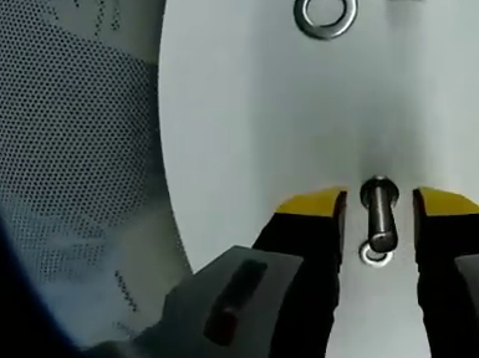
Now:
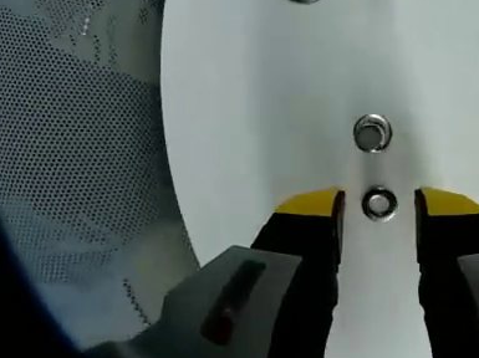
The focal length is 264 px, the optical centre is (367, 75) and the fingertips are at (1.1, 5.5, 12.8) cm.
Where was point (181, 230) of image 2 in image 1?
[170, 222]
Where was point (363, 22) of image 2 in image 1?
[385, 60]
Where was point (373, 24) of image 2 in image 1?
[396, 62]
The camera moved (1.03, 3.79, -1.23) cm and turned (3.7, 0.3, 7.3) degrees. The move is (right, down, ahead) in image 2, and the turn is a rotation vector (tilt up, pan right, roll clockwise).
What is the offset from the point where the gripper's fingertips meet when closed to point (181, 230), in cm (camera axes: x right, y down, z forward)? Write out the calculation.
In image 1: (170, 222)
Lens distortion: too large to triangulate
Estimated depth ~ 14.6 cm
Right of the camera ~ -15.2 cm
Down from the camera ~ 12.6 cm
Offset = (right, down, depth) - fingertips = (-15.2, 12.6, 14.6) - (1.1, 5.5, 12.8) = (-16.3, 7.1, 1.8) cm
Is that point where the fingertips would close? no
